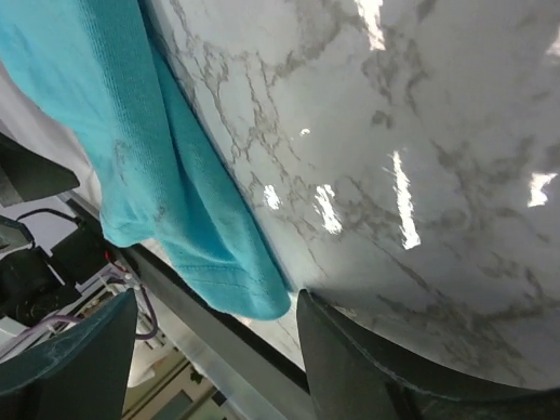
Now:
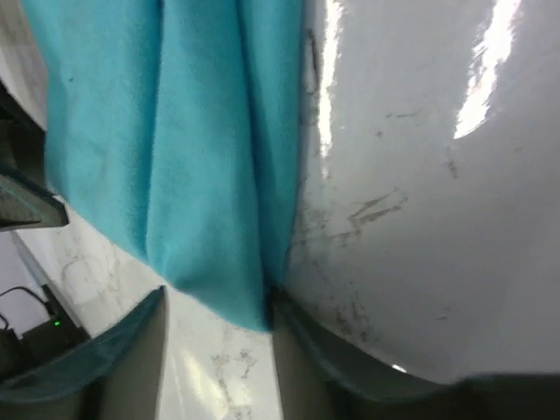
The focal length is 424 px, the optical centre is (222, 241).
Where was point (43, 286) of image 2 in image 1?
[69, 201]
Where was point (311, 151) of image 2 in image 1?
moved
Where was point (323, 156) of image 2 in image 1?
moved
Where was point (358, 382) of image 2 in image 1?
on the gripper
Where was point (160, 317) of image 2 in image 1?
on the gripper
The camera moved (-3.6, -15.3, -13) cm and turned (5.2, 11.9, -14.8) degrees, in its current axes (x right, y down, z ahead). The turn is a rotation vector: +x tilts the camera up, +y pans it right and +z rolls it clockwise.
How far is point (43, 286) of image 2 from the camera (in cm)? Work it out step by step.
In image 1: (69, 201)
Lens distortion: small
Corrected for the turn = (69, 201) rotated by (-5.2, -11.9, 14.8) degrees = (-25, 184)
Disparity in y = 184 − 286 = -102 px
Pixels from centre = 184 − 241 = -57 px
Depth = (focal length × move down − pixels from centre × move ahead) / disparity = (424 × (-15.3) − (-57) × (-13)) / (-102) = (-6487.2 − 741) / (-102) = -7228.2 / (-102) = 70.9 cm
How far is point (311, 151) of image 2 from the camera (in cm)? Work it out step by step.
In image 1: it moved, so can't triangulate
Depth ≈ 11.0 cm
